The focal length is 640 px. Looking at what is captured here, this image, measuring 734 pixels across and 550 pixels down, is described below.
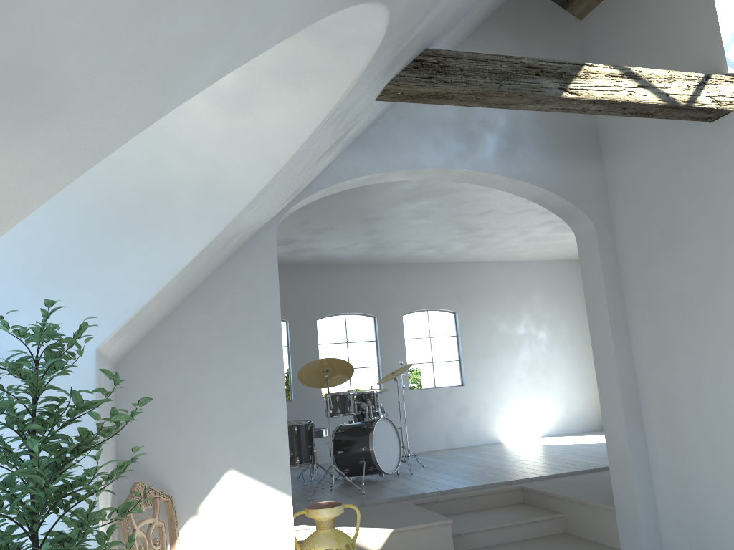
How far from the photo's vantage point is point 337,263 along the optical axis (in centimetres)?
977

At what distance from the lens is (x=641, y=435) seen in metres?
4.85

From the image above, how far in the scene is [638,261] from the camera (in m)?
4.88

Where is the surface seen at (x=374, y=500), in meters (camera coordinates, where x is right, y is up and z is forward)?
(0.07, -2.11, 5.93)

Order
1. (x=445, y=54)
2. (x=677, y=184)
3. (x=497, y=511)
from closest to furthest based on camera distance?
1. (x=445, y=54)
2. (x=677, y=184)
3. (x=497, y=511)

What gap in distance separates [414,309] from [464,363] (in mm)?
1187

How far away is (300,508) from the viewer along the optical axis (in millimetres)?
5819

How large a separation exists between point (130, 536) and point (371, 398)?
5497 millimetres

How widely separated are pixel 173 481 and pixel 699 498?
138 inches

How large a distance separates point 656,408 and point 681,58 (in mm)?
2530

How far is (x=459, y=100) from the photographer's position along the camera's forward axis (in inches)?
141

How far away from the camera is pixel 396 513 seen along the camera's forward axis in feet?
17.8

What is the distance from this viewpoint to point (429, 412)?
9827 millimetres

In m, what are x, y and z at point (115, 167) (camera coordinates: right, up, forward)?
(-1.03, 0.44, 2.59)

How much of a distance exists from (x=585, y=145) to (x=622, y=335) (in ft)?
5.16

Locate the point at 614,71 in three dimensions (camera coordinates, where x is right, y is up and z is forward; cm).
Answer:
(148, 121, 380)

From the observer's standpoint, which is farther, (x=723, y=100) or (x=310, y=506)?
(x=310, y=506)

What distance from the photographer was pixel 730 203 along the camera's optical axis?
13.4ft

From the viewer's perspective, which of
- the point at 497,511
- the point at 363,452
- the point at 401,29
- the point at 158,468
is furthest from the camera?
the point at 363,452

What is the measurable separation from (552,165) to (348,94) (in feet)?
9.68

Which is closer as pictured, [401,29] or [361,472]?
[401,29]

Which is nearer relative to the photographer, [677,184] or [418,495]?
[677,184]

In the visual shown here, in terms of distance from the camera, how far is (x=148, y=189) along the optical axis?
269 centimetres
